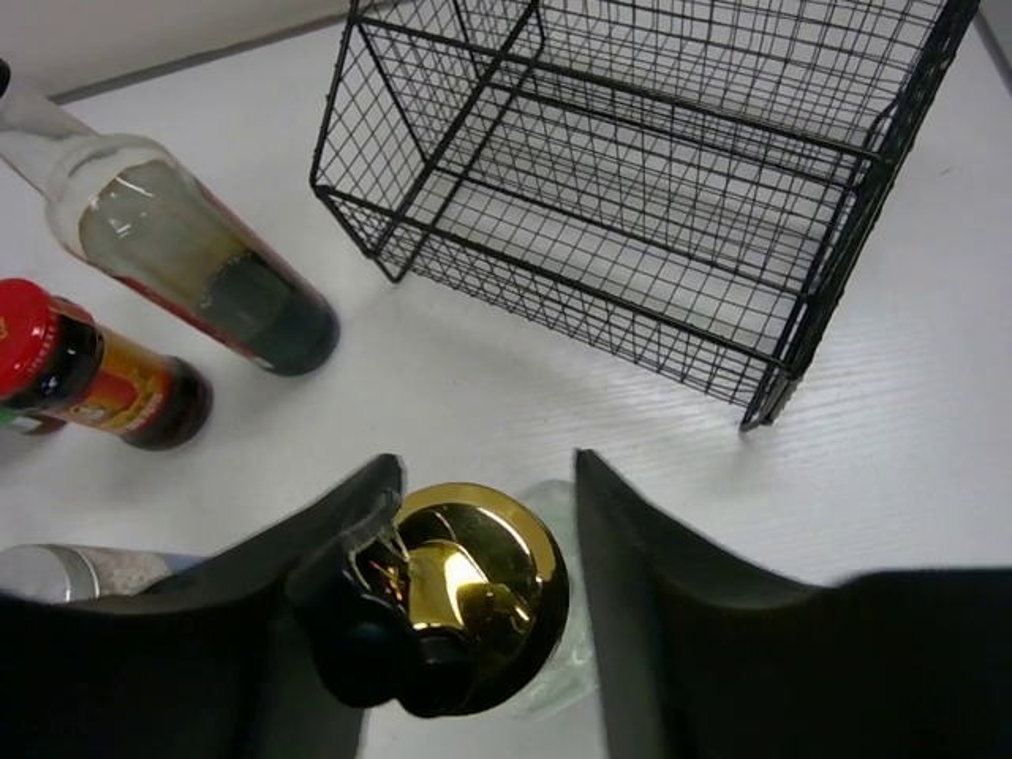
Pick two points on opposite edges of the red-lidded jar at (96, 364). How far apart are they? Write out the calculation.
True span ≈ 5.4 cm
Edges: (69, 421), (111, 333)
Span in pixels = sqrt((111 - 69)^2 + (421 - 333)^2) = 98 px
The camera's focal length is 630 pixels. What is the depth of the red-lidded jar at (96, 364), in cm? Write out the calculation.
Depth = focal length * true span / span in pixels = 630 * 5.4 / 98 = 34.7 cm
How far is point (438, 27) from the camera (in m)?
0.507
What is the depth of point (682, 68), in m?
0.439
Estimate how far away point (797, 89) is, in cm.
41.3
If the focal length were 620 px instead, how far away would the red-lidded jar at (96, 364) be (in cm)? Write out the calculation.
Depth = focal length * true span / span in pixels = 620 * 5.4 / 98 = 34.2 cm
